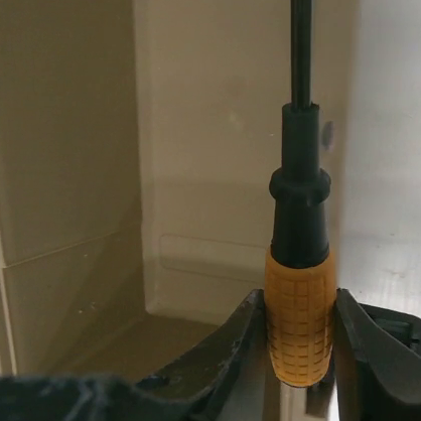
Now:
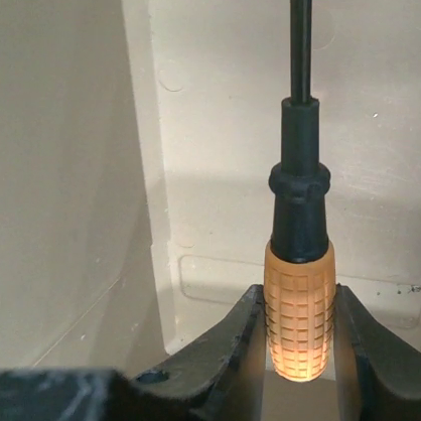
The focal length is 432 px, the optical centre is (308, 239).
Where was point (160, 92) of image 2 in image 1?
[154, 126]
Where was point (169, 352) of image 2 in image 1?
[150, 313]
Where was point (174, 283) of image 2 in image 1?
[155, 257]
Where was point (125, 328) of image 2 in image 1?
[115, 271]
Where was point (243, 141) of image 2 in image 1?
[198, 155]
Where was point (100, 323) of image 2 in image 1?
[97, 255]
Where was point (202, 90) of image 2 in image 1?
[176, 124]
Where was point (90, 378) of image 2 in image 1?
on the gripper
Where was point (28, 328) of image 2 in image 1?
[54, 229]
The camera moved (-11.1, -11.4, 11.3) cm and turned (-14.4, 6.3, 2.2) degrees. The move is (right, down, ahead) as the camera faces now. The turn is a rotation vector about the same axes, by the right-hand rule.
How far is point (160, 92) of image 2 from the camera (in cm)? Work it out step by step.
In image 1: (154, 126)
Lens distortion: small
Corrected for the turn = (154, 126) rotated by (14.4, -6.3, -2.2) degrees = (70, -2)
Parallax in y = -2 − 92 = -94 px
Pixels from centre = -2 − 239 = -241 px
Depth = (focal length × move down − pixels from centre × move ahead) ÷ parallax = (432 × (-11.4) − (-241) × 11.3) ÷ (-94) = (-4924.8 − (-2723.3)) ÷ (-94) = -2201.5 ÷ (-94) = 23.4 cm
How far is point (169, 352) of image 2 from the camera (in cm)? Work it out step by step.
In image 1: (150, 313)
Lens distortion: small
Corrected for the turn = (150, 313) rotated by (14.4, -6.3, -2.2) degrees = (97, 212)
Parallax in y = 212 − 352 = -140 px
Pixels from centre = 212 − 239 = -27 px
Depth = (focal length × move down − pixels from centre × move ahead) ÷ parallax = (432 × (-11.4) − (-27) × 11.3) ÷ (-140) = (-4924.8 − (-305.1)) ÷ (-140) = -4619.7 ÷ (-140) = 33.0 cm
